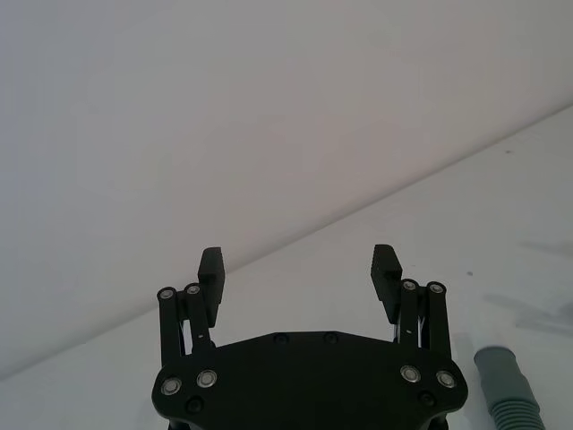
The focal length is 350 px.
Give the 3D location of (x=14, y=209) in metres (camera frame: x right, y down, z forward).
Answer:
(-0.207, -0.006, 0.267)

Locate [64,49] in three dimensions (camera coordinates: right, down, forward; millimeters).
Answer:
(-155, -117, 244)

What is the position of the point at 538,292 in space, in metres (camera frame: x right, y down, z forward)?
(0.195, 0.059, 0.269)

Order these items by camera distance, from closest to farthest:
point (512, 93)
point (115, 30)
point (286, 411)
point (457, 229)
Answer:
point (286, 411), point (115, 30), point (457, 229), point (512, 93)

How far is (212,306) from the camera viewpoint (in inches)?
5.02

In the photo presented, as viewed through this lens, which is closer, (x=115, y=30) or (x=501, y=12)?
(x=115, y=30)

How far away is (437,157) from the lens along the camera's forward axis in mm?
477

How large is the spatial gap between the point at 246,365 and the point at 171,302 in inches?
1.85

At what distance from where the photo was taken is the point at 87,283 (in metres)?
0.318

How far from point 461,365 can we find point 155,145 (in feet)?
0.944

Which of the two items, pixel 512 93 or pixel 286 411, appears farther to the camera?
pixel 512 93

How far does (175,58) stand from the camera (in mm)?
284

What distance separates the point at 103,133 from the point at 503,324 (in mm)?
335

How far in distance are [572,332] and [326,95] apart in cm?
28.3

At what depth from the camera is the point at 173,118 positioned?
0.992 ft

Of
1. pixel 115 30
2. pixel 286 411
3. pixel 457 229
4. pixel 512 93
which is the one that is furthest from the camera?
pixel 512 93

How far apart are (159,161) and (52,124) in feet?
0.274

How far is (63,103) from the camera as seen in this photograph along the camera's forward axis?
25.6 centimetres

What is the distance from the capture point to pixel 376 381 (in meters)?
0.083

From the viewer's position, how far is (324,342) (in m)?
0.093

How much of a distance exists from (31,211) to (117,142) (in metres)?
0.085

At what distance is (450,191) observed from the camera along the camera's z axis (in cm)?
41.7
